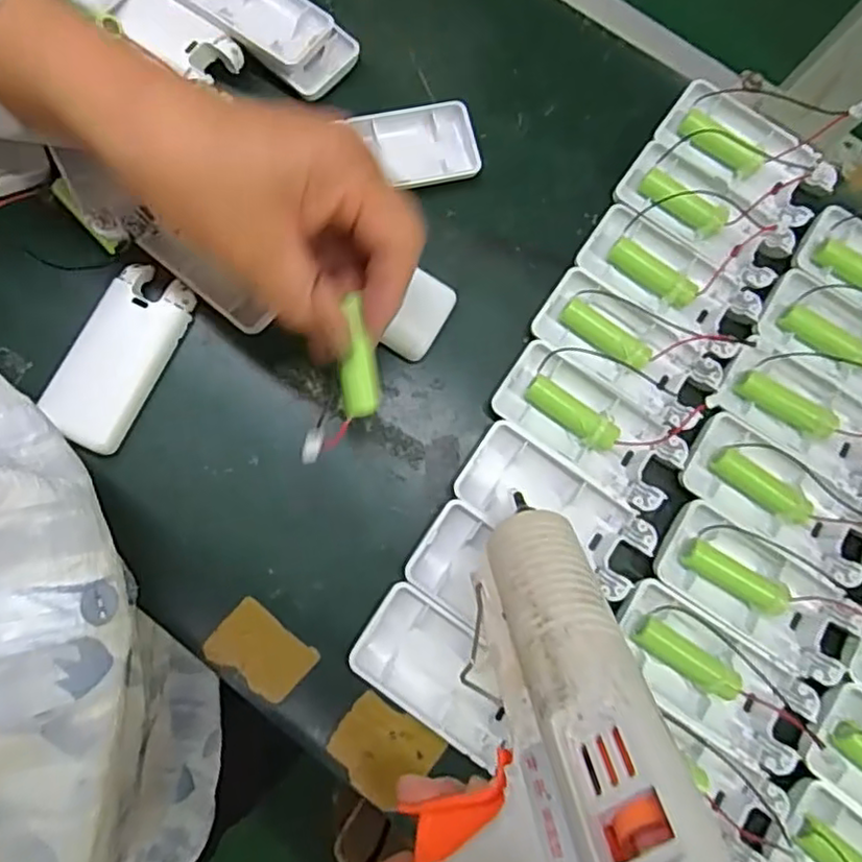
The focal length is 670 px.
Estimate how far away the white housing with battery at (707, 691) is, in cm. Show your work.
Edge pixels: (619, 618), (801, 742)
True size ≈ 10.2 cm
Size in pixels = √((801 − 619)² + (742 − 618)²) = 220 px
Depth = focal length × true size ÷ size in pixels = 670 × 10.2 ÷ 220 = 31.1 cm
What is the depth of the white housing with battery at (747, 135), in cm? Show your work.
Edge pixels: (682, 93), (807, 178)
True size ≈ 8.3 cm
Size in pixels = √((807 − 682)² + (178 − 93)²) = 151 px
Depth = focal length × true size ÷ size in pixels = 670 × 8.3 ÷ 151 = 36.8 cm
